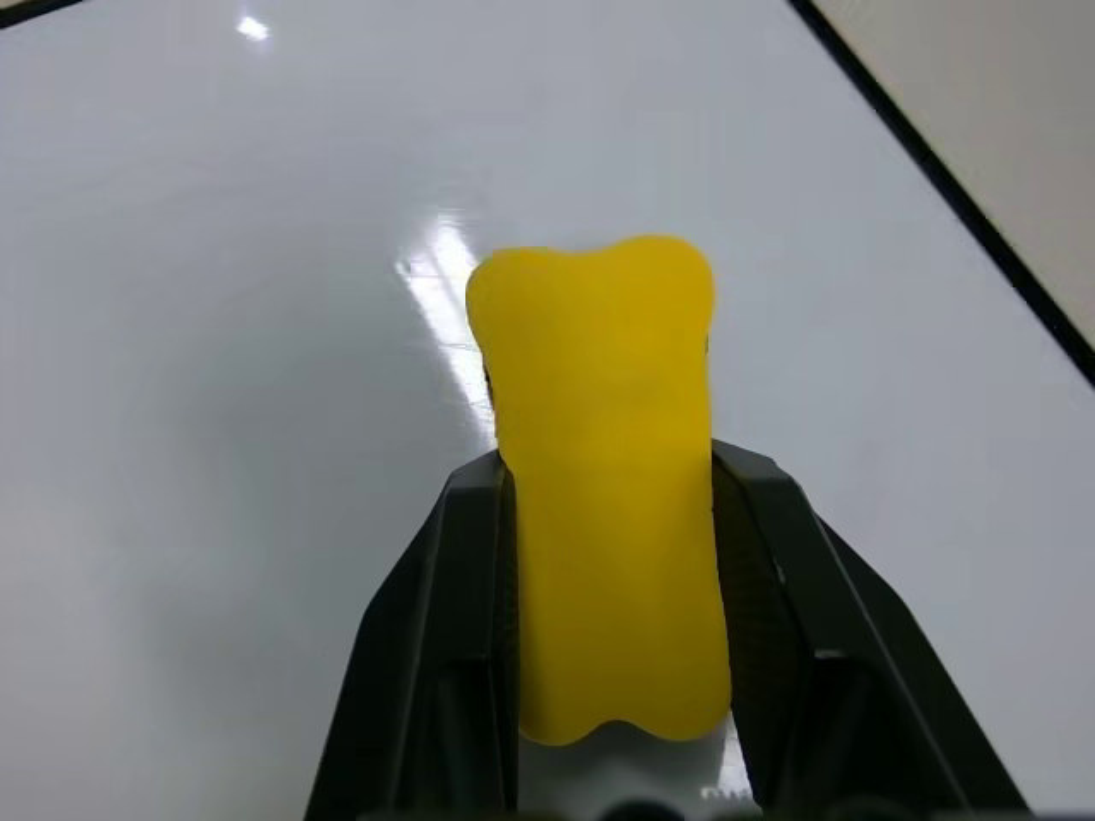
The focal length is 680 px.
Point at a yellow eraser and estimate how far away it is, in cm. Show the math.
Location: (591, 337)
Endpoints: (588, 254), (608, 721)
Apparent size = sqrt((608 - 588)^2 + (721 - 254)^2) = 467 px
True size ≈ 6.2 cm
Depth = focal length * true size / apparent size = 680 * 6.2 / 467 = 9.0 cm
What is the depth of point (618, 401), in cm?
9.0
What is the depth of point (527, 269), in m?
0.096
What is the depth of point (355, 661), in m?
0.063
